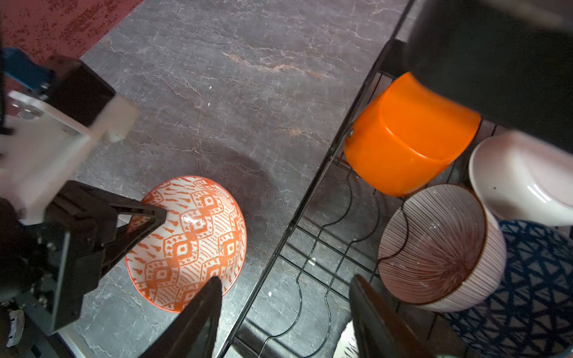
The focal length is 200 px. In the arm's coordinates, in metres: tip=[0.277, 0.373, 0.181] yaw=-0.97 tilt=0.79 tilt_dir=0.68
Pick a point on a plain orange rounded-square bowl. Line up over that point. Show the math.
Plain orange rounded-square bowl: pixel (414, 129)
Going straight down, the gripper lands at: (293, 265)
Gap right in the image ≈ 0.113 m
Gap up in the image ≈ 0.113 m
Image right, in the arm's axes = (cos(yaw), sin(yaw)) = (cos(-0.97), sin(-0.97)) = (0.565, -0.825)
Image up, in the arm's axes = (-sin(yaw), cos(yaw)) = (0.825, 0.565)
Move = gap right · image right + gap up · image up = 0.113 · (0.565, -0.825) + 0.113 · (0.825, 0.565) = (0.157, -0.029) m
Goal = tip + move = (0.277, 0.373) + (0.157, -0.029) = (0.434, 0.344) m
Distance to move = √(0.157² + (-0.029)²) = 0.160 m
Lined up already (within 0.02 m)? 0.160 ≥ 0.02, so no
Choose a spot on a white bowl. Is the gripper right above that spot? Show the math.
White bowl: pixel (520, 169)
Going straight down, the gripper lands at: (293, 265)
Gap right in the image ≈ 0.222 m
Gap up in the image ≈ 0.088 m
Image right, in the arm's axes = (cos(yaw), sin(yaw)) = (cos(-0.97), sin(-0.97)) = (0.565, -0.825)
Image up, in the arm's axes = (-sin(yaw), cos(yaw)) = (0.825, 0.565)
Move = gap right · image right + gap up · image up = 0.222 · (0.565, -0.825) + 0.088 · (0.825, 0.565) = (0.198, -0.133) m
Goal = tip + move = (0.277, 0.373) + (0.198, -0.133) = (0.475, 0.240) m
Distance to move = √(0.198² + (-0.133)²) = 0.239 m
Lined up (within 0.02 m)? 0.239 ≥ 0.02, so no
